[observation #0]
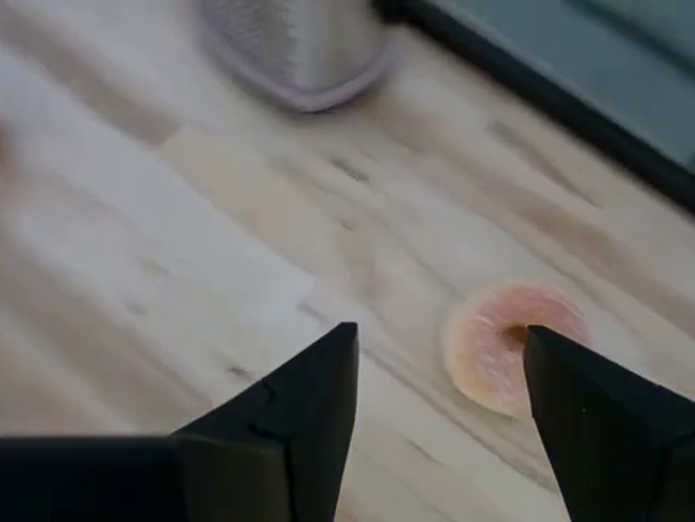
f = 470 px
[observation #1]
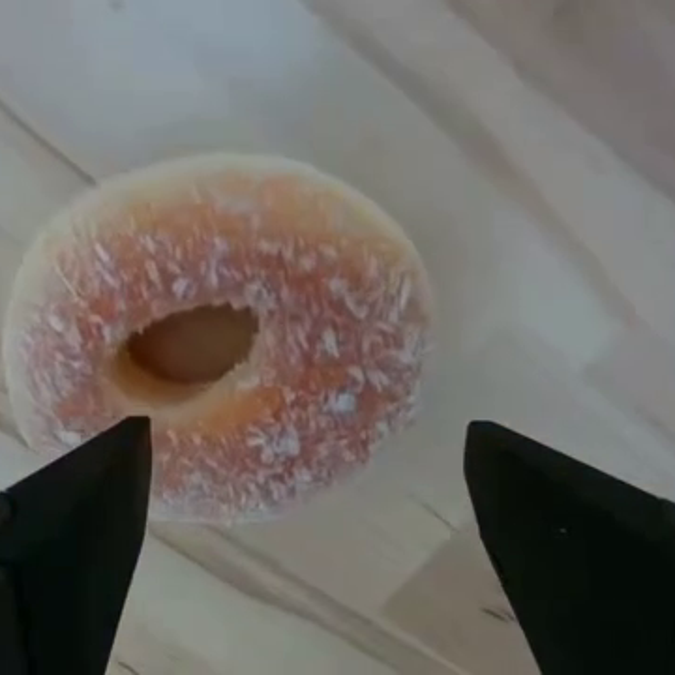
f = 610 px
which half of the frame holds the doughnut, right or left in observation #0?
Right.
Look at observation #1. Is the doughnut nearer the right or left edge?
Left.
